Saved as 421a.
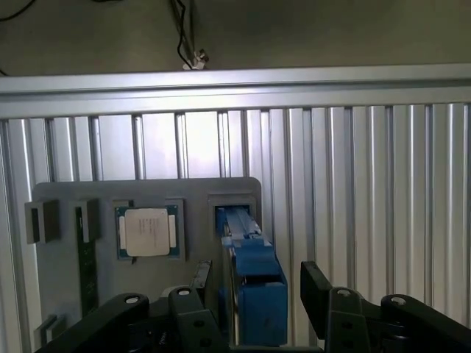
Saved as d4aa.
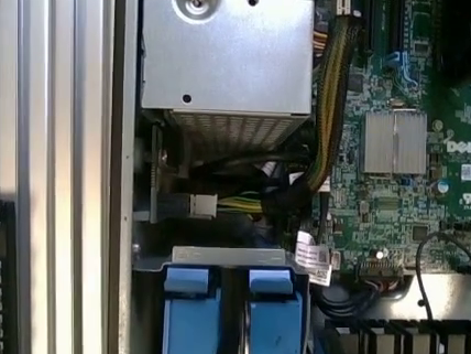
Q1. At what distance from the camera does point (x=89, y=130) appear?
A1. 0.332 metres.

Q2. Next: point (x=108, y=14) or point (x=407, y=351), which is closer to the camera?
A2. Point (x=407, y=351).

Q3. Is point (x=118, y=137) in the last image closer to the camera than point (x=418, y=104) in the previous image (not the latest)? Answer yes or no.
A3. Yes.

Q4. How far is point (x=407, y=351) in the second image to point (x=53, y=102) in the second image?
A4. 0.296 metres.

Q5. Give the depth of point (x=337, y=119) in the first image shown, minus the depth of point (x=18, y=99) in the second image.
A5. -0.055 metres.

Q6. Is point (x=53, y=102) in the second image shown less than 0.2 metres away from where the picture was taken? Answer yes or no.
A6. No.

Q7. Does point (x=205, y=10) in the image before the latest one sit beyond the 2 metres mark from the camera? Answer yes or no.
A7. No.

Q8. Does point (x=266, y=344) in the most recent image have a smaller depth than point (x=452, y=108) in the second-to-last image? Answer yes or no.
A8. Yes.

